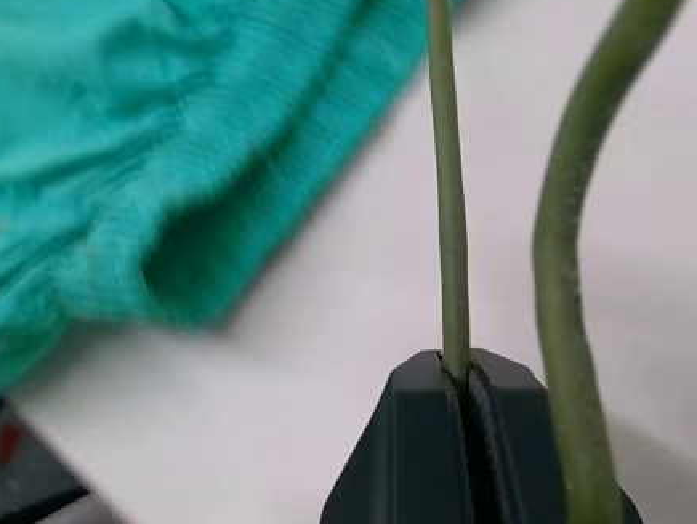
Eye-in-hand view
the spot at pixel [543, 476] distance from lens: 6.1 cm
nearer to lens (the spot at pixel [36, 132] / the spot at pixel [148, 502]): The spot at pixel [148, 502]
the spot at pixel [500, 0] depth value: 15.7 cm
depth at the spot at pixel [228, 499]: 13.8 cm
